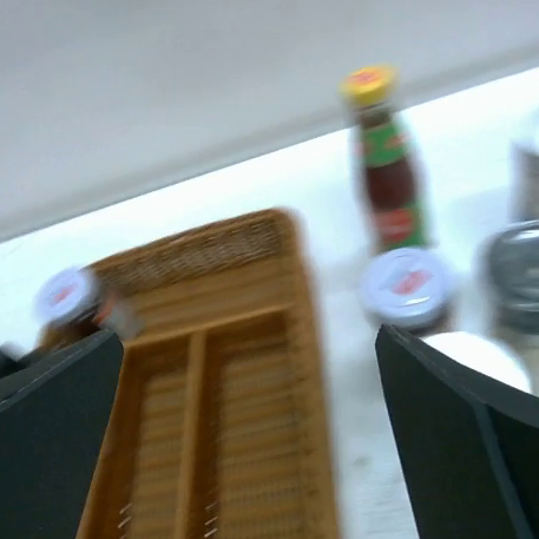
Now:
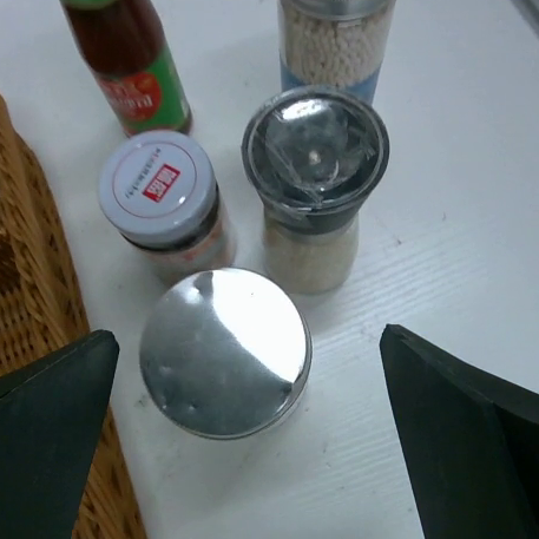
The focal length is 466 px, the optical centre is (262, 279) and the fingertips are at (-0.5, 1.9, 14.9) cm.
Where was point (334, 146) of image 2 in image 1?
out of view
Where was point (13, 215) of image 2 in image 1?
[292, 298]
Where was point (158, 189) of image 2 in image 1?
[405, 287]
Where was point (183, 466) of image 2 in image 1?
[389, 528]
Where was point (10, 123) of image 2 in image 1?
[298, 238]
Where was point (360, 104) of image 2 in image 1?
out of view
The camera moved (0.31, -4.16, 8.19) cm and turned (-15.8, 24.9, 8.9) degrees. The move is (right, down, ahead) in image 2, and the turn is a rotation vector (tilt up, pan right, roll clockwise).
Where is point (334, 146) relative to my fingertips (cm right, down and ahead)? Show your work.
Same point in image 1: out of view, so can't triangulate
Estimated depth ≈ 19.5 cm
Right of the camera = (x - centre x) × depth / focal length = (334 - 262) × 19.5 / 466 = 3.0 cm
Down from the camera = (y - centre y) × depth / focal length = (146 - 279) × 19.5 / 466 = -5.6 cm
Offset = (right, down, depth) - fingertips = (3.0, -5.6, 19.5) - (-0.5, 1.9, 14.9) = (3.5, -7.5, 4.6) cm
Would the fingertips close on that exact spot? no
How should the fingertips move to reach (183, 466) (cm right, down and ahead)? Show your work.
Same point in image 1: (389, 528)
Lens distortion: small
Corrected for the turn = (389, 528) rotated by (15.8, -24.9, -8.9) degrees = (203, 370)
Parallax in y = 370 - 466 = -96 px
Pixels from centre = 370 - 279 = 91 px
Depth = (focal length × move down - pixels from centre × move ahead) / parallax = (466 × (-4.16) - 91 × 8.19) / (-96) = (-1938.56 - 745.29) / (-96) = -2683.85 / (-96) = 28.0 cm
Right of the camera = (x - centre x) × depth / focal length = (183 - 262) × 28.0 / 466 = -4.7 cm
Down from the camera = (y - centre y) × depth / focal length = (466 - 279) × 28.0 / 466 = 11.2 cm
Offset = (right, down, depth) - fingertips = (-4.7, 11.2, 28.0) - (-0.5, 1.9, 14.9) = (-4.2, 9.3, 13.1) cm
Would the fingertips close on that exact spot? no
